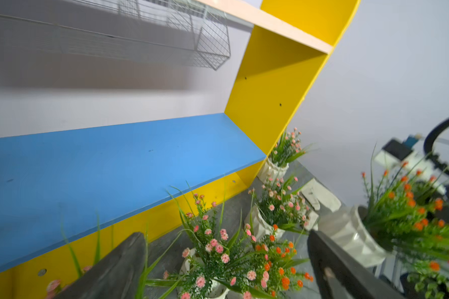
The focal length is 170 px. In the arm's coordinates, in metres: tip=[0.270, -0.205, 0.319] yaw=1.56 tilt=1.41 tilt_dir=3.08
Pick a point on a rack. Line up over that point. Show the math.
Rack: at (111, 164)
Where the gripper would land: below the picture
Gap right in the picture ≈ -0.157 m
Gap up in the picture ≈ 0.171 m
Picture right, in the arm's axes = (cos(yaw), sin(yaw)) = (cos(1.56), sin(1.56)) = (0.011, 1.000)
Picture up, in the arm's axes = (-sin(yaw), cos(yaw)) = (-1.000, 0.011)
Move = gap right × picture right + gap up × picture up = -0.157 × (0.011, 1.000) + 0.171 × (-1.000, 0.011) = (-0.173, -0.155) m
Goal = tip + move = (0.270, -0.205) + (-0.173, -0.155) = (0.097, -0.360) m
Distance to move = √((-0.173)² + (-0.155)²) = 0.232 m
Lined up already (within 0.02 m)? 0.232 ≥ 0.02, so no
